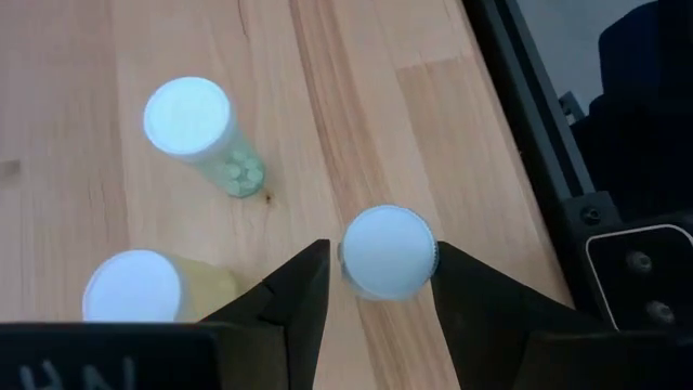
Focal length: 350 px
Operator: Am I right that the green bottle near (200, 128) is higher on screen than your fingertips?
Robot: Yes.
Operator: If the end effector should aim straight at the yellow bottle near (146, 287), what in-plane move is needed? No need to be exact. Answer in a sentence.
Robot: The lateral and vertical move bringing the gripper in line with the yellow bottle near (146, 287) is 66 mm to the left and 0 mm down.
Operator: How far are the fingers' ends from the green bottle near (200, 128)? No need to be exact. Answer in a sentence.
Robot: The Euclidean distance from the gripper fingertips to the green bottle near (200, 128) is 70 mm.
